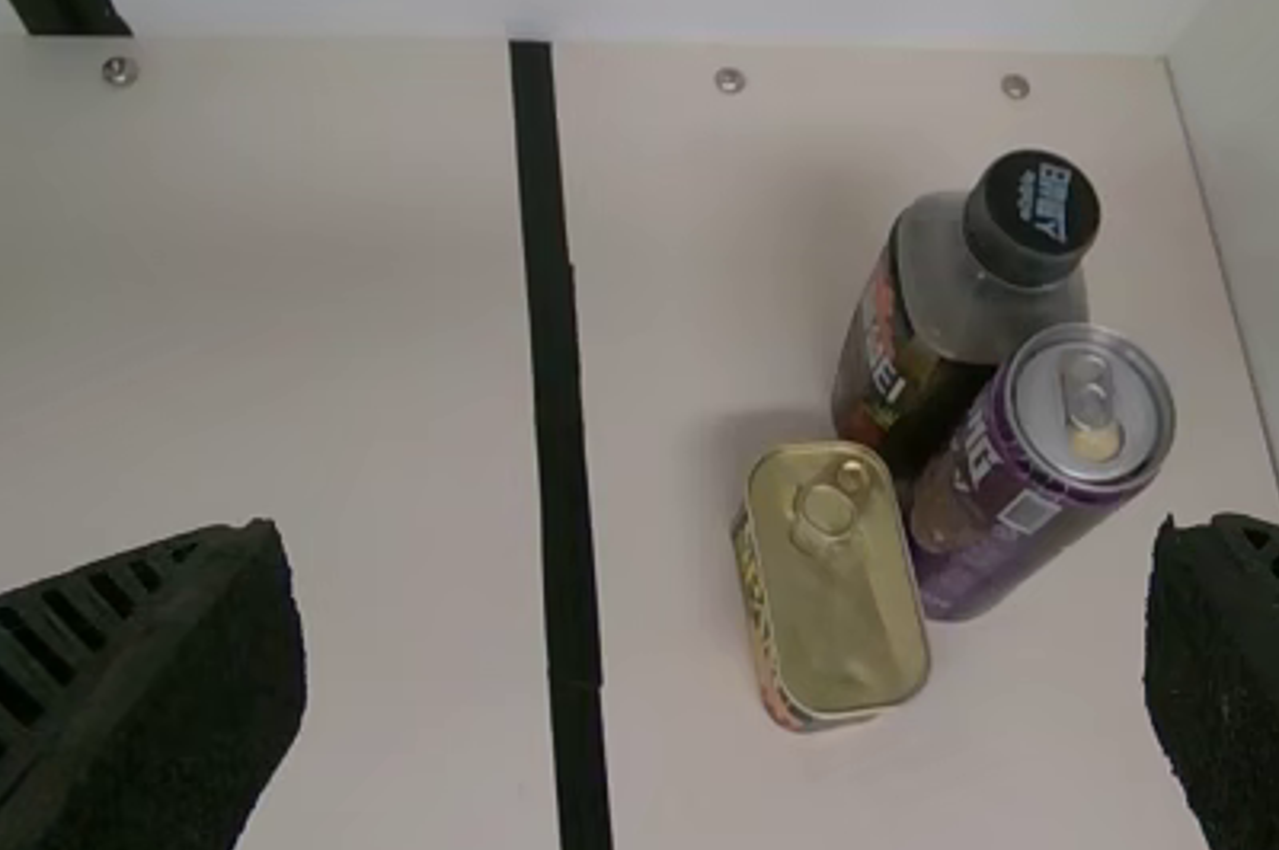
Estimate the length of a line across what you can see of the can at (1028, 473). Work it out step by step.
Actual span ≈ 5.2 cm
Edge pixels: (974, 403), (1076, 535)
Apparent span = √((1076 − 974)² + (535 − 403)²) = 167 px
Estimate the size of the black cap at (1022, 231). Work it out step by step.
Actual span ≈ 4.2 cm
Edge pixels: (994, 274), (1067, 165)
Apparent span = √((1067 − 994)² + (274 − 165)²) = 131 px
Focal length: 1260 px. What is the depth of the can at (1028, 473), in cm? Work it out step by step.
Depth = focal length × actual span / apparent span = 1260 × 5.2 / 167 = 39.2 cm
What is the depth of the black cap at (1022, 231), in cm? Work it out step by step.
Depth = focal length × actual span / apparent span = 1260 × 4.2 / 131 = 40.4 cm
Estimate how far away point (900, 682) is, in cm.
44.0
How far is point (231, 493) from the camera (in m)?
0.464
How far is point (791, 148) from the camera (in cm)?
56.8
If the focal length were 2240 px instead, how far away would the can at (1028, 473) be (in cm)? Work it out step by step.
Depth = focal length × actual span / apparent span = 2240 × 5.2 / 167 = 69.7 cm
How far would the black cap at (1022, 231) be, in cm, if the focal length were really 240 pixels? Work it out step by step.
Depth = focal length × actual span / apparent span = 240 × 4.2 / 131 = 7.7 cm
